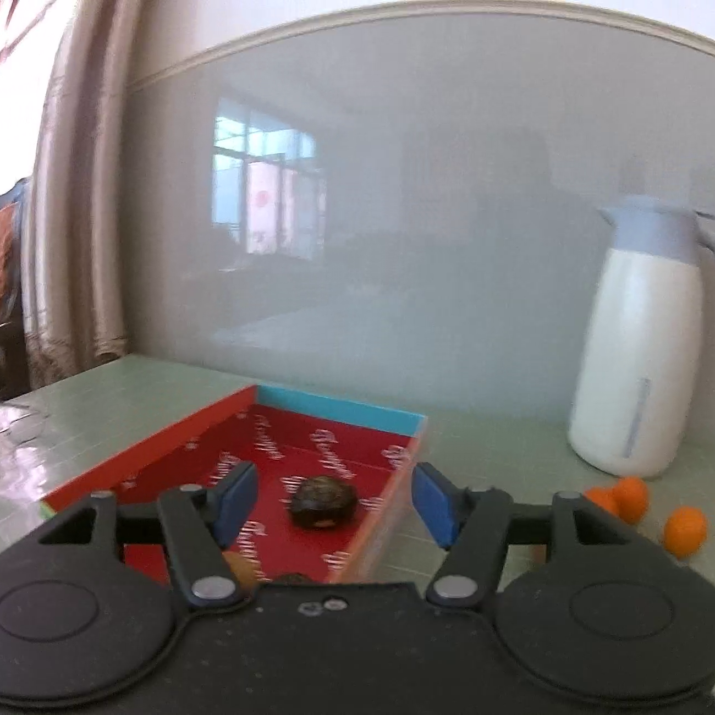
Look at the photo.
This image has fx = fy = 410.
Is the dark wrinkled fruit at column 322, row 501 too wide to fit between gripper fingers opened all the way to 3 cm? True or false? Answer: true
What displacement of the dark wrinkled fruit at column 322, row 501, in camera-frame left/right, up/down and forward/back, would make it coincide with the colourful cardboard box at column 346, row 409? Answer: right: 1.8 cm, up: 5.5 cm, forward: 9.1 cm
